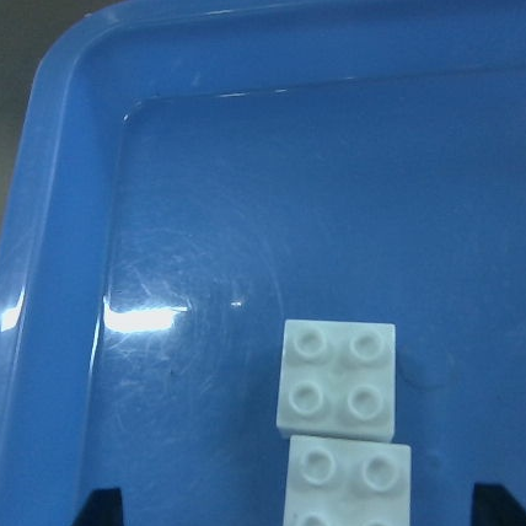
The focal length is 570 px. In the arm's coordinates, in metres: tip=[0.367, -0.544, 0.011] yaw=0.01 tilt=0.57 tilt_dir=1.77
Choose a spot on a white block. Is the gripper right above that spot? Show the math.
White block: at (349, 487)
Going straight down, the gripper lands at: (294, 499)
Gap right in the image ≈ 0.016 m
Gap up in the image ≈ 0.001 m
Image right, in the arm's axes = (cos(yaw), sin(yaw)) = (cos(0.01), sin(0.01)) = (1.000, 0.010)
Image up, in the arm's axes = (-sin(yaw), cos(yaw)) = (-0.010, 1.000)
Move = gap right × image right + gap up × image up = 0.016 × (1.000, 0.010) + 0.001 × (-0.010, 1.000) = (0.016, 0.001) m
Goal = tip + move = (0.367, -0.544) + (0.016, 0.001) = (0.383, -0.543) m
Distance to move = √(0.016² + 0.001²) = 0.016 m
Lined up (within 0.02 m)? 0.016 < 0.02, so yes
